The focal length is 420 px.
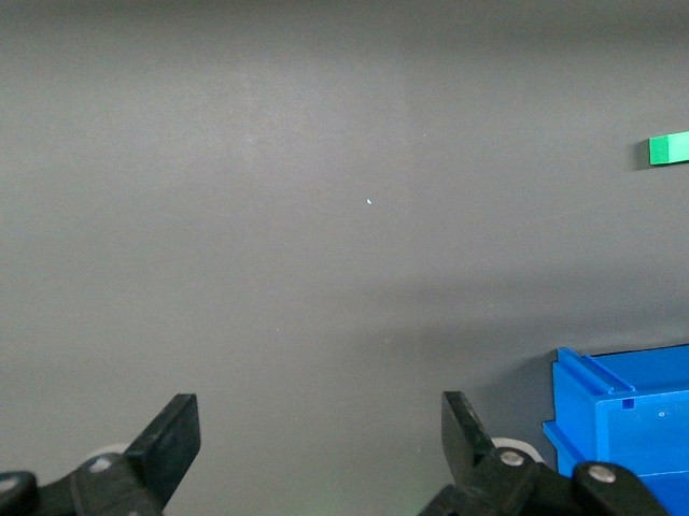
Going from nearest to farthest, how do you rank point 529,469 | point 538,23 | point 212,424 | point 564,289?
point 529,469 → point 538,23 → point 564,289 → point 212,424

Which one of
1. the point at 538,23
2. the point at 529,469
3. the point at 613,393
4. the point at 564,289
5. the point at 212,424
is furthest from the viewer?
the point at 212,424

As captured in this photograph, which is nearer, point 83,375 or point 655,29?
point 655,29

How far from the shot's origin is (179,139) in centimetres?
55.9

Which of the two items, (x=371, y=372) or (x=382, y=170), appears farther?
(x=371, y=372)

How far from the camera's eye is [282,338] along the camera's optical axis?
0.61 meters

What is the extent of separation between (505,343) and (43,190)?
27.01 inches

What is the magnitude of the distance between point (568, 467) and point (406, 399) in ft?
0.76

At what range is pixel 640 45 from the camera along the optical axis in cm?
53.3

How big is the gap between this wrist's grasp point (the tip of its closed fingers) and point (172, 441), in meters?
0.06

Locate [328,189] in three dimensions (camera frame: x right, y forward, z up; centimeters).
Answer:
(-2.6, 56.8, 9.9)

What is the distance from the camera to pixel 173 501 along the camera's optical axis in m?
0.66

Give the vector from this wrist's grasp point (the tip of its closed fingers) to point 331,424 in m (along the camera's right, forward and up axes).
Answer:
(-0.015, 0.464, -0.182)

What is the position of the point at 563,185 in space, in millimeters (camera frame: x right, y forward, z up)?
(293, 564, 105)

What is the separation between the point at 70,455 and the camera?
2.109 feet

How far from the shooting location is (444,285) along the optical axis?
1.935ft

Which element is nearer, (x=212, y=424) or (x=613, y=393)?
(x=613, y=393)

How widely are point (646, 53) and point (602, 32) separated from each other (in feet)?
0.21

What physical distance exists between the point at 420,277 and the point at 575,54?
35.4cm

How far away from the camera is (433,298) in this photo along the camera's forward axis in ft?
1.95

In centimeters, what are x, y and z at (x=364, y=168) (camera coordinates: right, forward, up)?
(2.2, 56.3, 12.7)

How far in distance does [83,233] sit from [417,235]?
46.8 cm

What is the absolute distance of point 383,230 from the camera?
0.58m

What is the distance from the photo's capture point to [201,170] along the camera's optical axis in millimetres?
566

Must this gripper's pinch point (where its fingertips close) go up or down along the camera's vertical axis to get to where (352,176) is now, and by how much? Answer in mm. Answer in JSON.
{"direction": "up", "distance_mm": 178}

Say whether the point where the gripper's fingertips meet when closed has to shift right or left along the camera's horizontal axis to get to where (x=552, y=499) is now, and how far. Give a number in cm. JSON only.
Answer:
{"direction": "right", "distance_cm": 5.9}

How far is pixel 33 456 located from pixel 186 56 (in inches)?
25.33
